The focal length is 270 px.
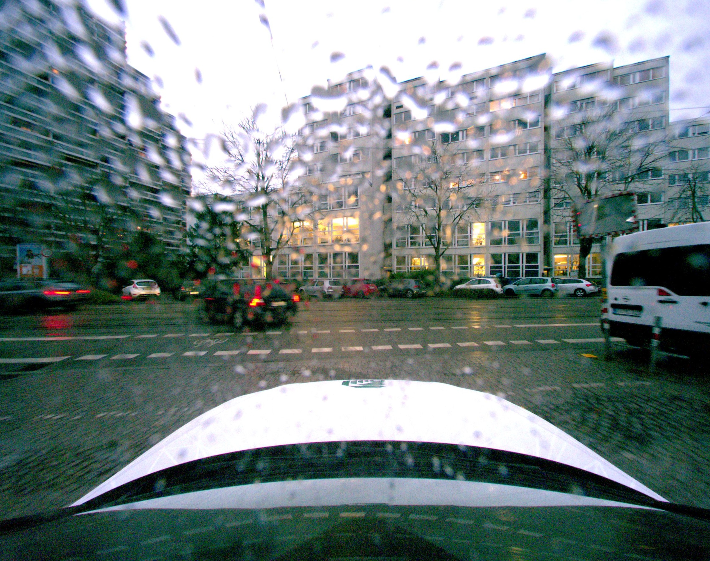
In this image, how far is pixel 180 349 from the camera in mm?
6369

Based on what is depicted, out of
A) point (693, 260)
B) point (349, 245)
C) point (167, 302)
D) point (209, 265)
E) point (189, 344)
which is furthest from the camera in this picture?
point (349, 245)

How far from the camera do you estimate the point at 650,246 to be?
503 cm

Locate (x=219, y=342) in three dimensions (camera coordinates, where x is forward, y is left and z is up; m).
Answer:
(6.83, 3.61, -1.61)

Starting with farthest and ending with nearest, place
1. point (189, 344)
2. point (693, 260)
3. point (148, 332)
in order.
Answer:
point (148, 332) → point (189, 344) → point (693, 260)

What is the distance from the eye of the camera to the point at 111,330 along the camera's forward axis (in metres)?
8.41

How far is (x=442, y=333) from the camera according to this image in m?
7.55

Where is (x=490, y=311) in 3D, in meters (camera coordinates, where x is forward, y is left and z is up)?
(11.86, -5.84, -1.44)

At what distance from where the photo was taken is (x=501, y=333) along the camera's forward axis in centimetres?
750

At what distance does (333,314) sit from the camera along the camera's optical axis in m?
11.3

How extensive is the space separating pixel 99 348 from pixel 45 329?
14.5 feet

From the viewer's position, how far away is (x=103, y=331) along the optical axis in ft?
26.9

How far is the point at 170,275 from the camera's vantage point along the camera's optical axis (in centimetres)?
2422

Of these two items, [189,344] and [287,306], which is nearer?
[189,344]

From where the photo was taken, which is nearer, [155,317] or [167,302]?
[155,317]

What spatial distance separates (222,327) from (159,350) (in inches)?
93.0

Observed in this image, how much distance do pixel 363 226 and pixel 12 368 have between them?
24.9 metres

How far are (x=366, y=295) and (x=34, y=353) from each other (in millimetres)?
15748

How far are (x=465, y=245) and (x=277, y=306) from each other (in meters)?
29.1

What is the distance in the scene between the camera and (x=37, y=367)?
17.7 feet

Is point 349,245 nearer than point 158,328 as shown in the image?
No

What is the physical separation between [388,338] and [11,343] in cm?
999

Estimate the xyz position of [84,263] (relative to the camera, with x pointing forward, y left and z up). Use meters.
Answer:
(19.70, 20.45, 1.11)
